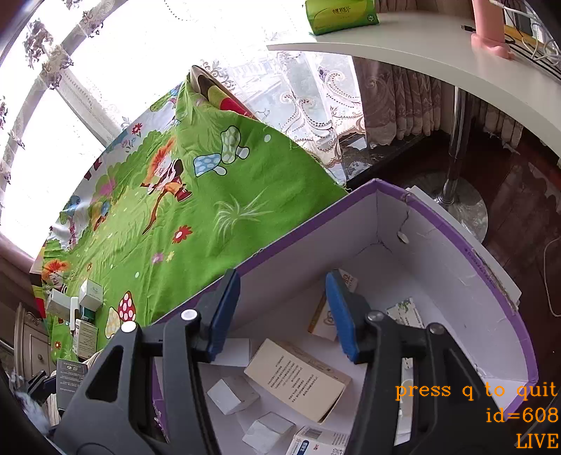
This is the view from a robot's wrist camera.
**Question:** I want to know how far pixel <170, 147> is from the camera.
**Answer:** 43.6 centimetres

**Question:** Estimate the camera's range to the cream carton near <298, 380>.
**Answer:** 16.1 centimetres

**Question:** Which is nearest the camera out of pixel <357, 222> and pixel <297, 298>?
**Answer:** Pixel <357, 222>

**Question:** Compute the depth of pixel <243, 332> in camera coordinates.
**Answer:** 25.3 centimetres

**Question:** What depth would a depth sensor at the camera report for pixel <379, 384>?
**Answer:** 4.2 centimetres

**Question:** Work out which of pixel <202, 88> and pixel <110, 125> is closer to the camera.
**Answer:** Pixel <202, 88>

